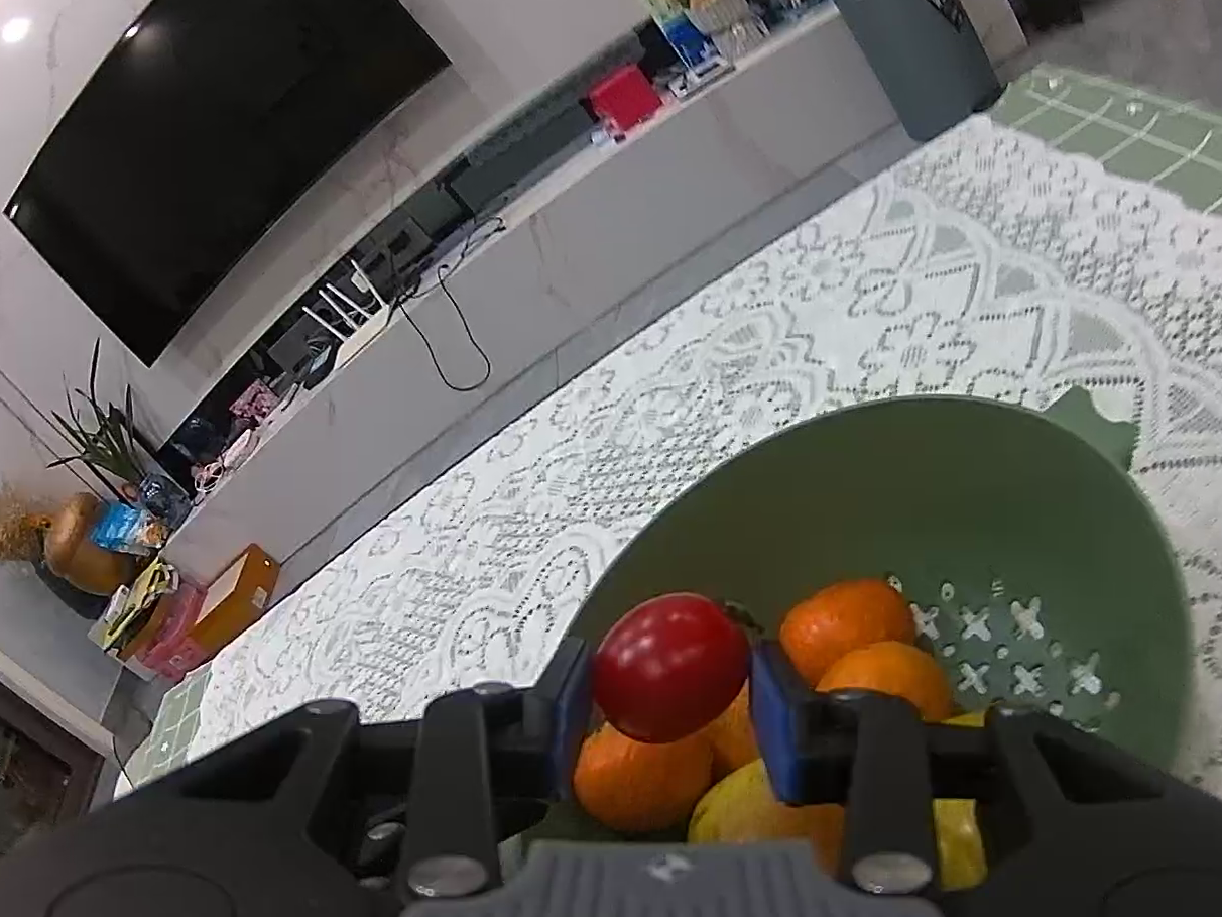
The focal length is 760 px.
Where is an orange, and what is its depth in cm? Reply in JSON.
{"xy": [859, 611], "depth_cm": 24.2}
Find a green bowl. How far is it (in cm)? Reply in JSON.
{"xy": [1032, 562], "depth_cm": 22.9}
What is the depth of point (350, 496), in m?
1.946
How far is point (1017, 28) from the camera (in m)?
1.452
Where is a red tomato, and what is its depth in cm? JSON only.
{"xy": [674, 662], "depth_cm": 13.1}
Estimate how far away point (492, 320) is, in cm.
172.9
